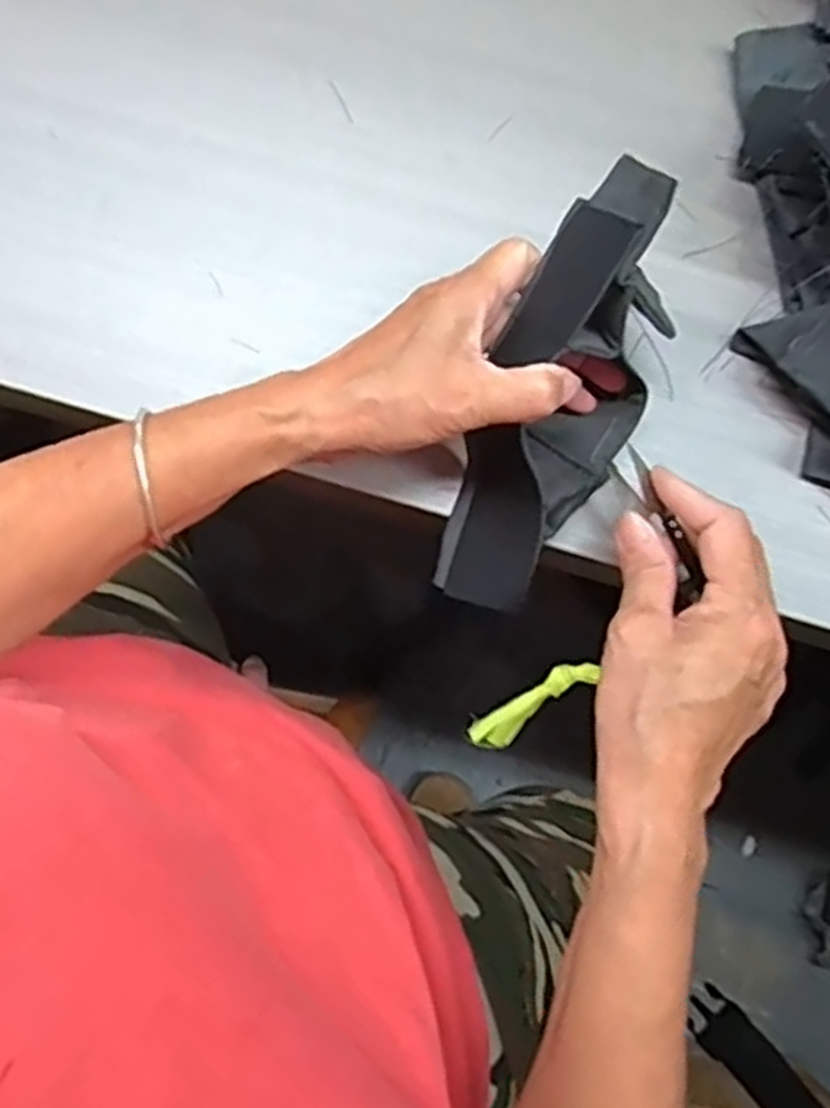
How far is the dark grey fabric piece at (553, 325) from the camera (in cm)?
38.9
